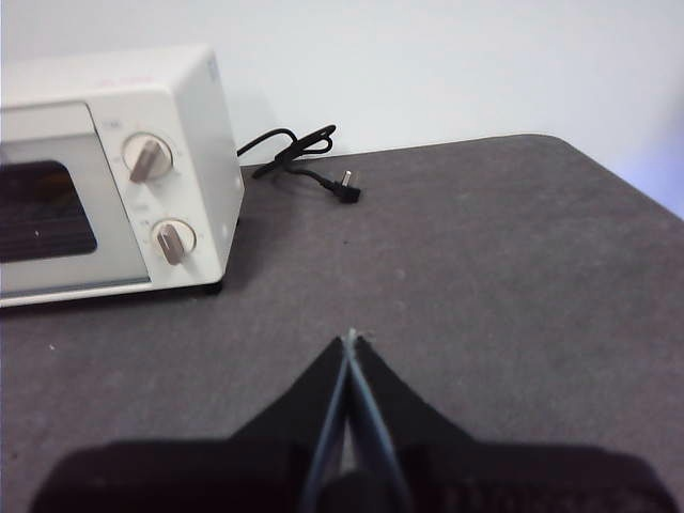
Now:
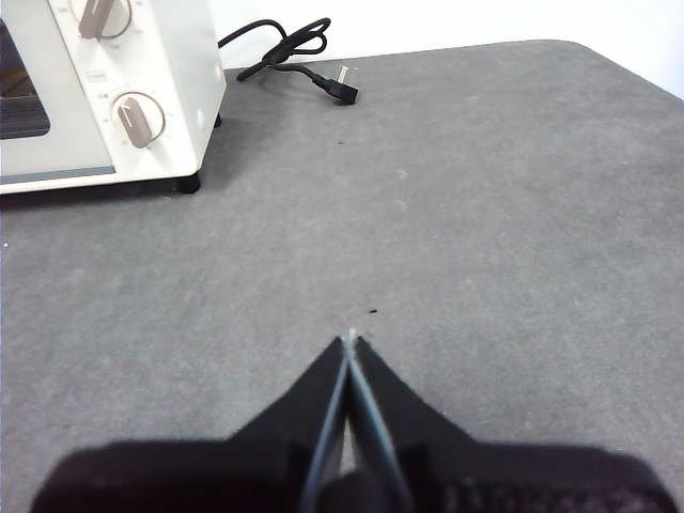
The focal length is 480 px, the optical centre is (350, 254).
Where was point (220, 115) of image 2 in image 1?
[239, 217]
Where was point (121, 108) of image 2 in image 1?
[160, 235]
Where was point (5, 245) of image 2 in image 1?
[52, 348]
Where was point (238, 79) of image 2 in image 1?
[254, 177]
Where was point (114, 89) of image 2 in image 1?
[155, 217]
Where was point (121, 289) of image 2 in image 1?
[156, 391]
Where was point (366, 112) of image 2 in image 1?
[368, 210]
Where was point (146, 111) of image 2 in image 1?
[181, 235]
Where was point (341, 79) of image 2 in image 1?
[345, 182]
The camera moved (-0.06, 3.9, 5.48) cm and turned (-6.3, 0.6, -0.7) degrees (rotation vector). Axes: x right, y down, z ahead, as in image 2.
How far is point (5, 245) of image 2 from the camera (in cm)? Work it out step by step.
Same point in image 1: (52, 348)
Lens distortion: small
With the camera's turn undone = (52, 348) rotated by (6.3, -0.6, 0.7) degrees = (49, 291)
Shift in y = 291 - 245 = 46 px
Pixels from centre = 291 - 254 = 37 px
Depth = (focal length × move down - pixels from centre × move ahead) / shift = (480 × 3.9 - 37 × 5.48) / 46 = (1872 - 202.76) / 46 = 1669.24 / 46 = 36.3 cm
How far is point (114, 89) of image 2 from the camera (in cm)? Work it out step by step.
Same point in image 1: (155, 217)
Lens distortion: small
With the camera's turn undone = (155, 217) rotated by (6.3, -0.6, 0.7) degrees = (147, 160)
Shift in y = 160 - 89 = 71 px
Pixels from centre = 160 - 254 = -94 px
Depth = (focal length × move down - pixels from centre × move ahead) / shift = (480 × 3.9 - (-94) × 5.48) / 71 = (1872 - (-515.12)) / 71 = 2387.12 / 71 = 33.6 cm
